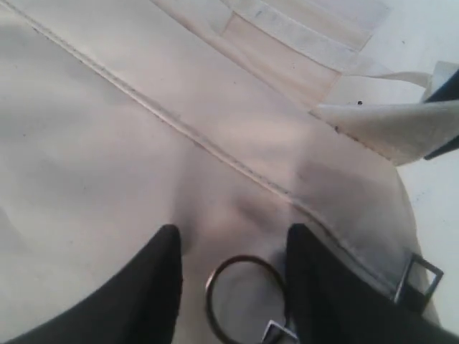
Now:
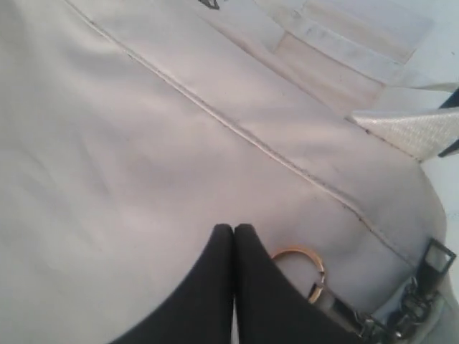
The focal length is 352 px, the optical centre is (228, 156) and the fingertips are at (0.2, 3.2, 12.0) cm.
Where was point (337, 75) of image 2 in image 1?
[289, 62]
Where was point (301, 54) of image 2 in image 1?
[250, 38]
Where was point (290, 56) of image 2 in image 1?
[239, 40]
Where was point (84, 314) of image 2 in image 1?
out of view
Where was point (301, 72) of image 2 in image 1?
[251, 58]
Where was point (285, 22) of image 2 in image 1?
[233, 2]
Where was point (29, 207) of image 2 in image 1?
out of view
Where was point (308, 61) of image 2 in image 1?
[258, 47]
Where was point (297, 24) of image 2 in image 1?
[246, 5]
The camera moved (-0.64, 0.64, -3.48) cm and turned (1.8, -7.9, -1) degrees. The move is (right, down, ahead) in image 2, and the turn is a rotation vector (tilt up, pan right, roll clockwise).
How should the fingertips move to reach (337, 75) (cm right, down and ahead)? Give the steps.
Match in image 1: (289, 62)
Lens distortion: small
With the camera's turn undone = (289, 62) rotated by (-1.8, 7.9, 1) degrees = (341, 72)
Disparity in x = 341 − 337 = 4 px, too small to triangulate
Depth ≈ 30.2 cm
Right of the camera = (x − centre x) × depth / focal length = (337 − 228) × 30.2 / 352 = 9.4 cm
Down from the camera = (y − centre y) × depth / focal length = (75 − 156) × 30.2 / 352 = -6.9 cm
Offset = (right, down, depth) − fingertips = (9.4, -6.9, 30.2) − (0.2, 3.2, 12.0) = (9.2, -10.1, 18.2) cm
Is that point where the fingertips would close? no
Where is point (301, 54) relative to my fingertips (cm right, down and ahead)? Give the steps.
Match in image 1: (250, 38)
Lens distortion: small
With the camera's turn undone = (250, 38) rotated by (-1.8, 7.9, 1) degrees = (301, 49)
Disparity in y = 49 − 54 = -5 px, too small to triangulate
Depth ≈ 31.1 cm
Right of the camera = (x − centre x) × depth / focal length = (301 − 228) × 31.1 / 352 = 6.4 cm
Down from the camera = (y − centre y) × depth / focal length = (54 − 156) × 31.1 / 352 = -9.0 cm
Offset = (right, down, depth) − fingertips = (6.4, -9.0, 31.1) − (0.2, 3.2, 12.0) = (6.2, -12.2, 19.1) cm
Is that point where the fingertips would close? no
